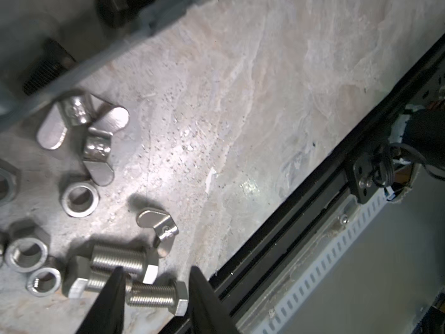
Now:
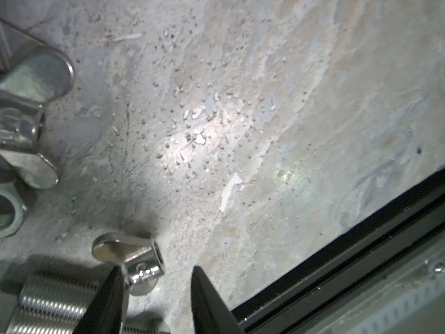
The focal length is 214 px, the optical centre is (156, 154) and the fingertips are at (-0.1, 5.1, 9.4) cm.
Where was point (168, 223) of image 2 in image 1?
[175, 204]
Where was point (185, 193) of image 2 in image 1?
[184, 182]
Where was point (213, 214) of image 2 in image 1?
[202, 195]
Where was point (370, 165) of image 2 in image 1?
[289, 155]
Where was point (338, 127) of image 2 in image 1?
[265, 134]
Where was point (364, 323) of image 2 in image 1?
[310, 269]
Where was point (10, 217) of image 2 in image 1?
[89, 203]
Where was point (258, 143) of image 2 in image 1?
[222, 147]
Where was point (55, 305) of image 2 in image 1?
[112, 264]
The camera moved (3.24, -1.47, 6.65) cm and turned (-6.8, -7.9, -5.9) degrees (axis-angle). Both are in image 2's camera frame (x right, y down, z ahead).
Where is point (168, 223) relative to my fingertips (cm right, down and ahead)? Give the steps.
Match in image 1: (175, 204)
Lens distortion: small
Corrected for the turn = (175, 204) rotated by (6.8, 7.9, 5.9) degrees = (201, 182)
Shift in y = 182 - 223 = -41 px
Pixels from centre = 182 - 154 = 28 px
Depth = (focal length * move down - pixels from centre * move ahead) / shift = (214 * (-1.47) - 28 * 6.65) / (-41) = (-314.58 - 186.2) / (-41) = -500.78 / (-41) = 12.2 cm
Right of the camera ~ 0.7 cm
Down from the camera ~ 3.7 cm
Offset = (right, down, depth) - fingertips = (0.7, 3.7, 12.2) - (-0.1, 5.1, 9.4) = (0.8, -1.4, 2.8) cm
If I closed now, would that point be between the fingertips? no
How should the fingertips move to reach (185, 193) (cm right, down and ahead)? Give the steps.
Match in image 1: (184, 182)
Lens distortion: small
Corrected for the turn = (184, 182) rotated by (6.8, 7.9, 5.9) degrees = (213, 161)
Shift in y = 161 - 193 = -32 px
Pixels from centre = 161 - 154 = 7 px
Depth = (focal length * move down - pixels from centre * move ahead) / shift = (214 * (-1.47) - 7 * 6.65) / (-32) = (-314.58 - 46.55) / (-32) = -361.13 / (-32) = 11.3 cm
Right of the camera = (x - centre x) * depth / focal length = (185 - 156) * 11.3 / 214 = 1.5 cm
Down from the camera = (y - centre y) * depth / focal length = (193 - 154) * 11.3 / 214 = 2.1 cm
Offset = (right, down, depth) - fingertips = (1.5, 2.1, 11.3) - (-0.1, 5.1, 9.4) = (1.6, -3.0, 1.9) cm
If I closed now, would that point be between the fingertips? no
